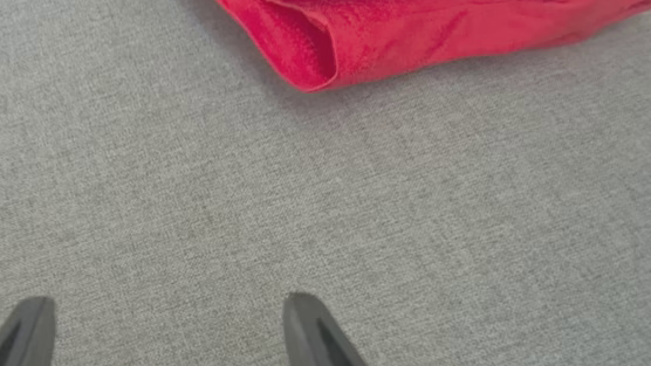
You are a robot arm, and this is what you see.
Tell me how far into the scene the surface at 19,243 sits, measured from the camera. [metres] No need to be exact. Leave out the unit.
0.18
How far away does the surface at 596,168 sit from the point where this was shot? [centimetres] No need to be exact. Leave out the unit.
22
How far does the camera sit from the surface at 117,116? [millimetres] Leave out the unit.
216
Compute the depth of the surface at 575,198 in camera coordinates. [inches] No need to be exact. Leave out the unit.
8
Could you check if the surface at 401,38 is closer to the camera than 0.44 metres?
Yes.
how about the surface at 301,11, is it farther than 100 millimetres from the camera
Yes.
